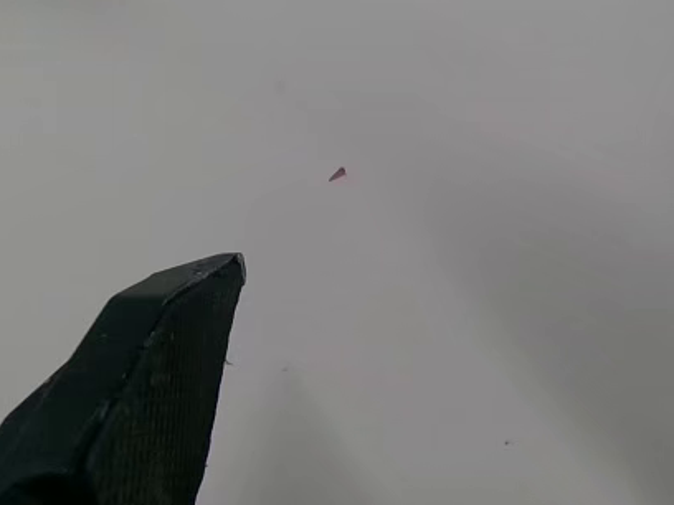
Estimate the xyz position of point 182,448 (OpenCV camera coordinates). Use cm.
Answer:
(-1.8, 2.3, 8.0)

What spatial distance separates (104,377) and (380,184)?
13.2 cm

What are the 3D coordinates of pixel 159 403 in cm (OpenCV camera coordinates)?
(-1.9, 1.6, 7.3)

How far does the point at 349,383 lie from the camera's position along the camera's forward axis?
0.14 m

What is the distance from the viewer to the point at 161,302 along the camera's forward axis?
77 mm

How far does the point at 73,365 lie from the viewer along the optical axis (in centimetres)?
6.9

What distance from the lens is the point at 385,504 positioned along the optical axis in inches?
4.96

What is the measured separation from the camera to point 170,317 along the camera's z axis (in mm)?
76

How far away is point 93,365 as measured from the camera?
68 mm

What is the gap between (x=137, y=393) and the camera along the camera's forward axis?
0.223ft

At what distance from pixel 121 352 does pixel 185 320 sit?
12mm

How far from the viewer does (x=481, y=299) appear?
0.16 metres

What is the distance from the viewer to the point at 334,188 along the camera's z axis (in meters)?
0.19

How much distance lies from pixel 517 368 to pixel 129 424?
0.337ft

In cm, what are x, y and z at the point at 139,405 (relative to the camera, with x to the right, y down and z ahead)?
(-1.9, 1.5, 6.8)
